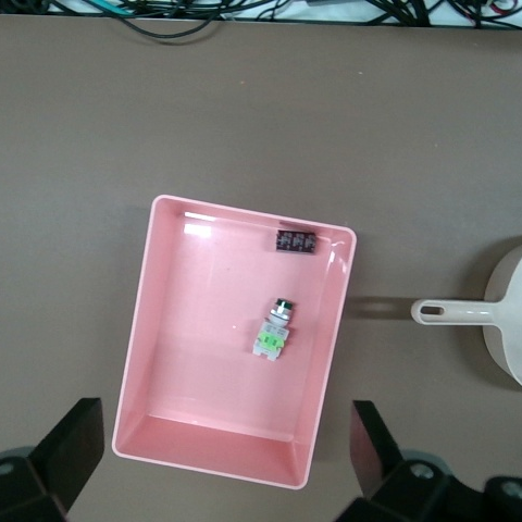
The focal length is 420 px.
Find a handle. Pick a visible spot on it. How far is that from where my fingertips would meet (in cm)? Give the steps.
Where the fingertips would meet: at (227, 425), depth: about 16.4 cm
Handle: at (427, 310), depth: about 59.9 cm
Forward = object depth - fingertip depth = 59.9 - 16.4 = 43.5 cm
Right of the fingertips: about 25.9 cm
Down from the fingertips: about 0.2 cm
Total distance = sqrt(forward^2 + right^2 + down^2) = sqrt(43.5^2 + 25.9^2 + 0.2^2) = 50.6 cm
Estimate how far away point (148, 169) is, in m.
0.591
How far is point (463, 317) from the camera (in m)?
0.556
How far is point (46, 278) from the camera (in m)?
0.599
